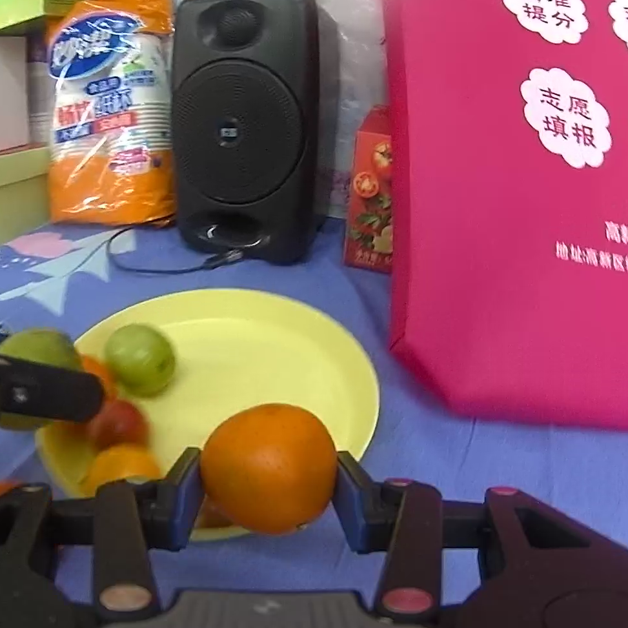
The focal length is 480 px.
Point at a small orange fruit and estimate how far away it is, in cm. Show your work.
Pixel: (268, 463)
Edges: (211, 499), (331, 438)
Span in the image = √((331 - 211)² + (499 - 438)²) = 135 px
Actual span ≈ 3.6 cm
Distance from the camera = focal length × actual span / span in the image = 480 × 3.6 / 135 = 12.8 cm
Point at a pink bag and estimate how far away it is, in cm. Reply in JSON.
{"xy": [584, 210], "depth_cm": 23.2}
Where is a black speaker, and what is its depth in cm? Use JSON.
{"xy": [254, 52], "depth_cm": 31.7}
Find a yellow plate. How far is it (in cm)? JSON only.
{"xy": [247, 346], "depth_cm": 30.6}
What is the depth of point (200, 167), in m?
0.38
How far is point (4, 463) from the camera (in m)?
0.23
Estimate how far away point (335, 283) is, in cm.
36.3
